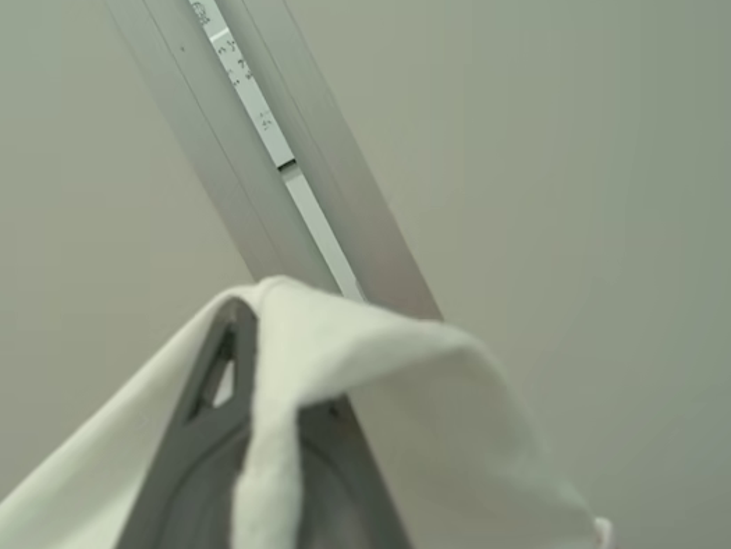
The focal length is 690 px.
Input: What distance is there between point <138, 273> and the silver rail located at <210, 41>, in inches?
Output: Roughly 4.9 in
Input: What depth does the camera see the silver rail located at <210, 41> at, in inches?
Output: Roughly 12.8 in
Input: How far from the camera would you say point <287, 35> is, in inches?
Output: Roughly 12.7 in
